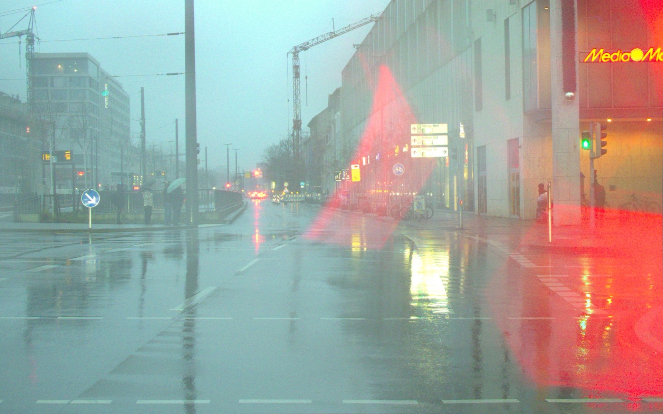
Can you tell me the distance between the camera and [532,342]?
51148 millimetres

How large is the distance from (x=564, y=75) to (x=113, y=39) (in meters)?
17.4

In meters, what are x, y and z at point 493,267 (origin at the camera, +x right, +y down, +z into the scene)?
(7.86, 3.07, 56.42)

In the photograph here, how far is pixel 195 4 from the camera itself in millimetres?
45718

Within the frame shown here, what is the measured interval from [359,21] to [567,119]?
1463 cm

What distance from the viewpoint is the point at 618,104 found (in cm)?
4824

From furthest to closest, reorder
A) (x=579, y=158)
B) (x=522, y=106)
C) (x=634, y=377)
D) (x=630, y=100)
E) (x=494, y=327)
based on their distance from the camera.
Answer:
(x=494, y=327)
(x=522, y=106)
(x=630, y=100)
(x=579, y=158)
(x=634, y=377)

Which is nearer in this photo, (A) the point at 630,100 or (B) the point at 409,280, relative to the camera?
(A) the point at 630,100

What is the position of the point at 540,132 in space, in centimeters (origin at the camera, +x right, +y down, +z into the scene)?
(907, -301, 5086)

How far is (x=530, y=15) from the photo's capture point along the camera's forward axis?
167 feet

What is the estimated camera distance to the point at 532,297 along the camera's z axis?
51010mm

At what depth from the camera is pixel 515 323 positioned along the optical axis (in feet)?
177

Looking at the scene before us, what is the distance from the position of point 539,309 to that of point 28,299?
85.9 feet

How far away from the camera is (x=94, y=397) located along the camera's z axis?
838 centimetres

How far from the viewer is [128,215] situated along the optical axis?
155 feet

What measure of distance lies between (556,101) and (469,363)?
565 inches

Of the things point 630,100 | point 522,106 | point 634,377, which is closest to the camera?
point 634,377

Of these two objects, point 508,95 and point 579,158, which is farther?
point 508,95

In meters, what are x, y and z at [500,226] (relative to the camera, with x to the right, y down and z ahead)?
(8.15, 1.11, 56.45)

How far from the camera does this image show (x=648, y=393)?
8.60 m

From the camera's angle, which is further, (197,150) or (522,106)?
(522,106)

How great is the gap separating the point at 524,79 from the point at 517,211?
6.14 m

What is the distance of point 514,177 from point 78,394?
47556mm
